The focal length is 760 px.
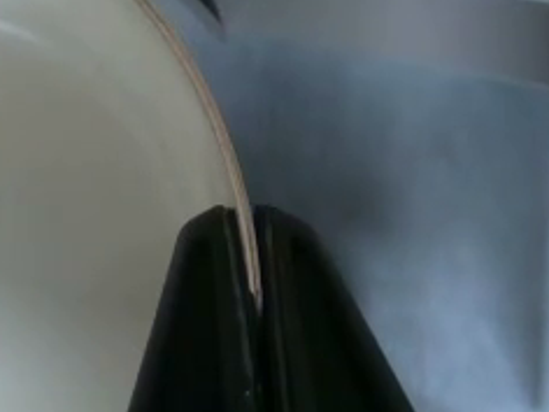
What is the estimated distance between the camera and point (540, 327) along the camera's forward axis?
0.955 meters

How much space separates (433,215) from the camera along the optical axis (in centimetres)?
95.5

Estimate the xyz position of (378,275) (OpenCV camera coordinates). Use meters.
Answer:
(0.127, 0.089, 0.972)

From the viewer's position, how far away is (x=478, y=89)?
0.923 m

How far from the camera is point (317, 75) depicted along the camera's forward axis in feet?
3.115

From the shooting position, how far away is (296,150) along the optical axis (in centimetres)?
96.9

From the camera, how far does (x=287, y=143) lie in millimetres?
969

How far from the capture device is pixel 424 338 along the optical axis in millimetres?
980

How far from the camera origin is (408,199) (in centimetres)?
95.8

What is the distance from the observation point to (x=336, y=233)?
0.979m
